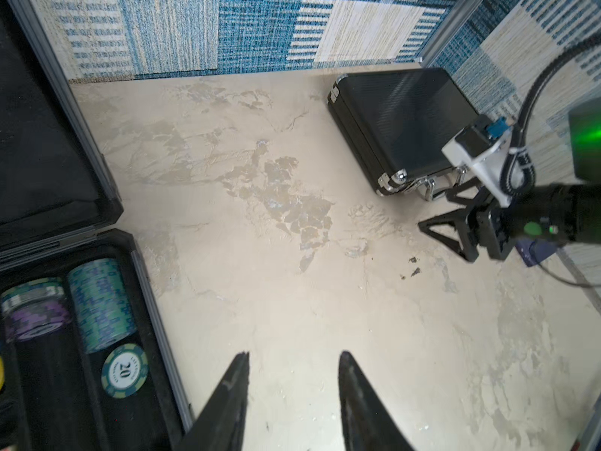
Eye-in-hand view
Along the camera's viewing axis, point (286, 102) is 43.4 cm out.
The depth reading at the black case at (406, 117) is 43.7 cm.
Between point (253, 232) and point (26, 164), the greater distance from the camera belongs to point (253, 232).
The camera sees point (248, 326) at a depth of 29.0 cm.
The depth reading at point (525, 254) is 49.4 cm.
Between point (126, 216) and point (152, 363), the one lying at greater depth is point (126, 216).
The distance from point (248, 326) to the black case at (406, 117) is 40.1 cm.
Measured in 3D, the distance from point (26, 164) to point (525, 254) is 71.1 cm.
